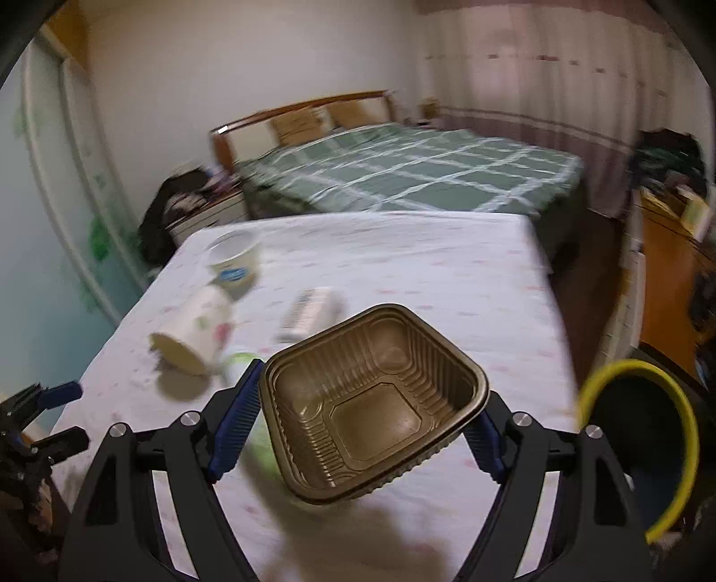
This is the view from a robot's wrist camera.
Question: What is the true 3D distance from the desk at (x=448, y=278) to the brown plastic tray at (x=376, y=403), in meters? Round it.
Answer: 0.2 meters

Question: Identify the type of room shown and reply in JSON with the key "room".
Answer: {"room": "bedroom"}

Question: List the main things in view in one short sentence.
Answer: There is a brown plastic tray between gripper fingers, two cups and a small pale object on a white-covered table, a bed with green bedding, curtains, and a round bin with a yellow rim.

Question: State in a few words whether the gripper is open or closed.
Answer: Open, around the tray

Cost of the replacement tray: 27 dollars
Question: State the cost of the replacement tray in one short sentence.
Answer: The replacement tray costs 27 dollars.

